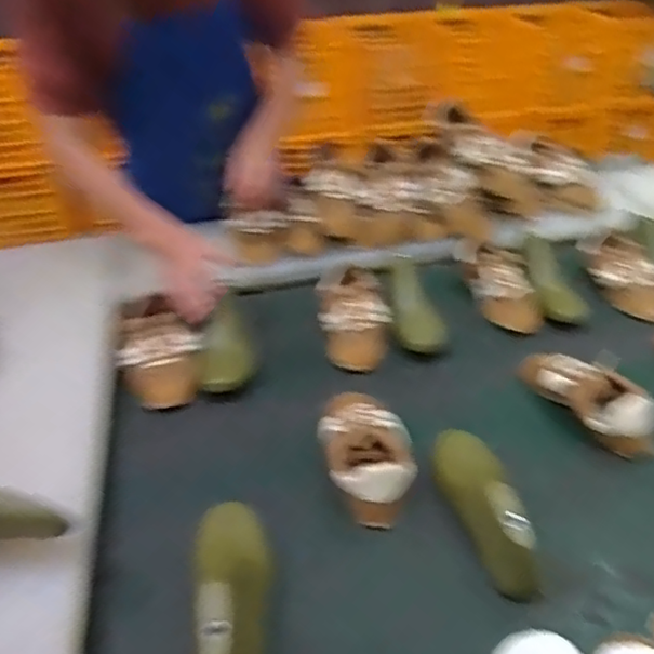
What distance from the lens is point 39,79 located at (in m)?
1.283

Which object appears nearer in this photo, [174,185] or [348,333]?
[348,333]

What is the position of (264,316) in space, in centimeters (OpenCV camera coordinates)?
(-9.7, -1.4, 121.8)

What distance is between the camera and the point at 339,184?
4.394 feet

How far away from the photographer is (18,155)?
273.9 cm

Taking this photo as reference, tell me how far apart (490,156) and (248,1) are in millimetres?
519

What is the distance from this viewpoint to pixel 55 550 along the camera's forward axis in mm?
711

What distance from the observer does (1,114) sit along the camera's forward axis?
256.9 centimetres

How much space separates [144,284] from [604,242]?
0.794 metres

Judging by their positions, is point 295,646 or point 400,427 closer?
point 295,646

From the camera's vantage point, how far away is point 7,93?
2.549 meters

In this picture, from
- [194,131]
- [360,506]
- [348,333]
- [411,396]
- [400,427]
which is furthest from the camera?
[194,131]

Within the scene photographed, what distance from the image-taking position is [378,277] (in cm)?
117.7

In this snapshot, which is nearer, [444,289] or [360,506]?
[360,506]

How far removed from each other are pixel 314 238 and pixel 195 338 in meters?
0.323

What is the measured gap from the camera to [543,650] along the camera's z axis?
0.496m

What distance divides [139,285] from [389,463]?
58.9 centimetres

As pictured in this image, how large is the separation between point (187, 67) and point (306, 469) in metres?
0.885

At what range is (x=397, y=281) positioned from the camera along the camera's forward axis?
1177 mm

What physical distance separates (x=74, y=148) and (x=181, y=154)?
0.833 feet

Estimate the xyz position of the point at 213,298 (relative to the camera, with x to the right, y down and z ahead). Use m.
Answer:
(-0.165, -0.039, 1.123)

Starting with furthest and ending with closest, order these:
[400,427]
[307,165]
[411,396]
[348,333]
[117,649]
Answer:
[307,165] → [348,333] → [411,396] → [400,427] → [117,649]

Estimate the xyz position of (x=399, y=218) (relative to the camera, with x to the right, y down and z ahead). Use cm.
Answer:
(14.1, -19.4, 128.5)
